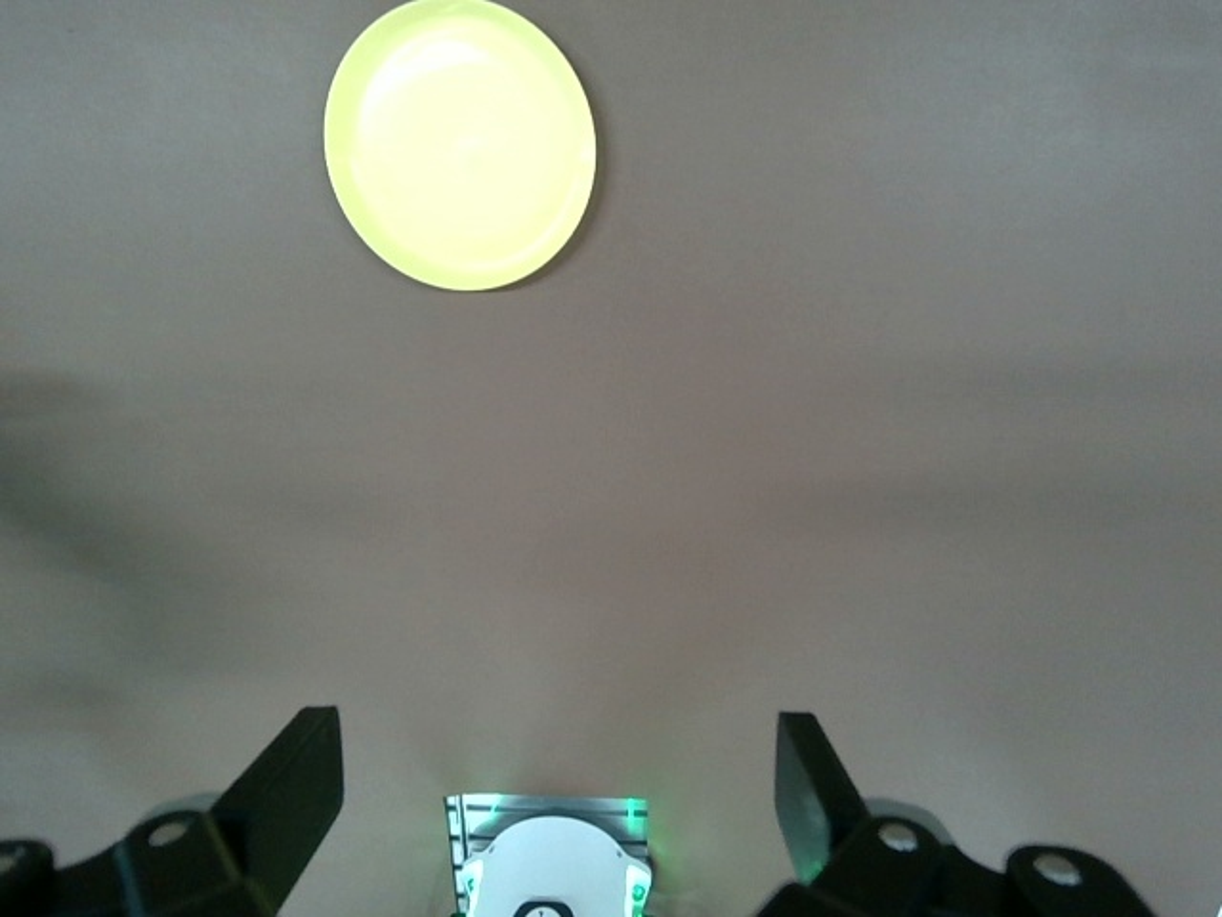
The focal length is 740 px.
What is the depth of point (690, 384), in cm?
56.3
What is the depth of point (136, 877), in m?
0.097
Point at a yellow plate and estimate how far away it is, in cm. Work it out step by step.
Position in the image: (461, 144)
Edge pixels: (325, 146), (596, 146)
Size in pixels = 596 - 325 = 271 px
True size ≈ 18.5 cm
Depth = focal length * true size / size in pixels = 740 * 18.5 / 271 = 50.5 cm
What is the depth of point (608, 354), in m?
0.557
